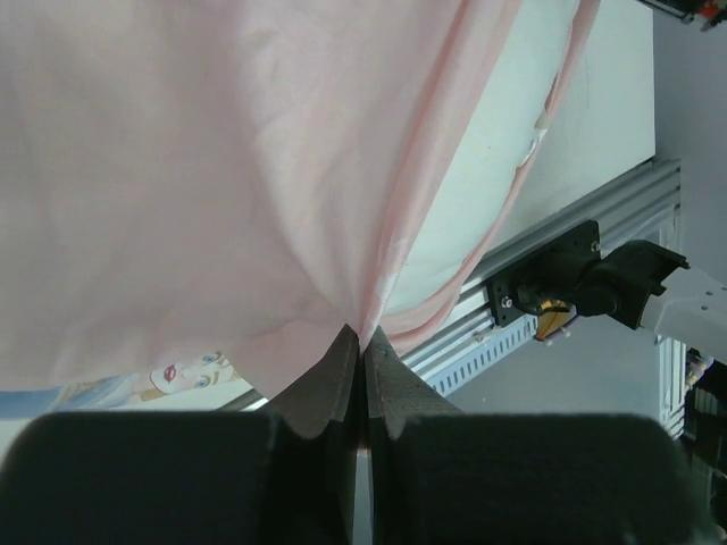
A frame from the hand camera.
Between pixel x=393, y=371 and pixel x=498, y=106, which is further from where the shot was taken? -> Pixel x=498, y=106.
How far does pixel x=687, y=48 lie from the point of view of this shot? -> 23.4 in.
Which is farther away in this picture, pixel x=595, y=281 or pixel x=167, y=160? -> Pixel x=595, y=281.
